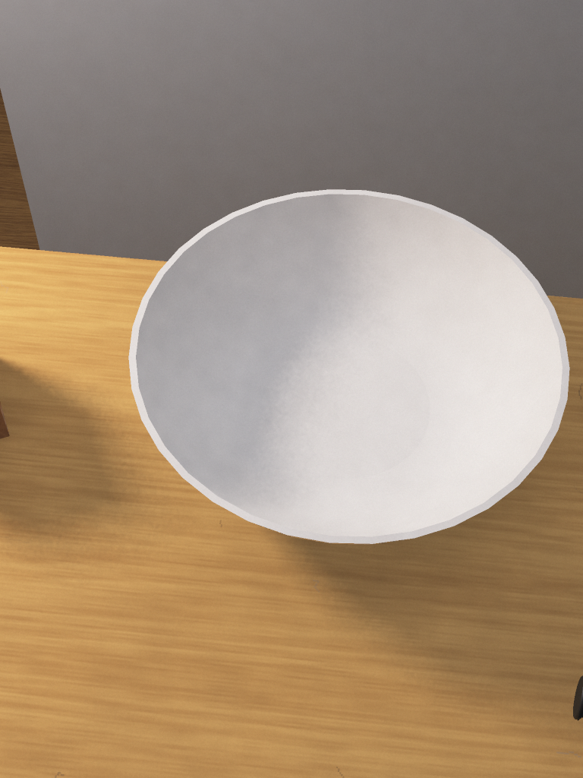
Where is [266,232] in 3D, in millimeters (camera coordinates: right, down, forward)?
(-12, -73, 538)

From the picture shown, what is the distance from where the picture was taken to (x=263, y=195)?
3.383ft

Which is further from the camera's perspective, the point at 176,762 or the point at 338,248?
the point at 338,248

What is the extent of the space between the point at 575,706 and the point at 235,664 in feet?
0.429

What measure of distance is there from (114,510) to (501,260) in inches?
8.04

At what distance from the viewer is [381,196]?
53.6cm

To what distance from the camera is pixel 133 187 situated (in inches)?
40.94

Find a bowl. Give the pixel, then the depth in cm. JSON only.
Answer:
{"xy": [348, 366], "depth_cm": 53.3}

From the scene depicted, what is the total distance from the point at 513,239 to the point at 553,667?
25.39 inches

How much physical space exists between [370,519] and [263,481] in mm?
50

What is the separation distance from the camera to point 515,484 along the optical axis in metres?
0.449

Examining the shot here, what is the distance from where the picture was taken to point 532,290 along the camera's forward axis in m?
0.507

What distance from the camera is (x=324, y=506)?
1.592ft

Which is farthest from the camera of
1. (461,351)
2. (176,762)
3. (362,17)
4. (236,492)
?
(362,17)

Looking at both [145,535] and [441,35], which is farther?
[441,35]

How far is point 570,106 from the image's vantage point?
0.914 metres

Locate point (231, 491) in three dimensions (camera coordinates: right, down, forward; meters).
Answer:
(-0.024, 0.042, 0.471)

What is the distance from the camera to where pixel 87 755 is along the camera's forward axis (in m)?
0.433
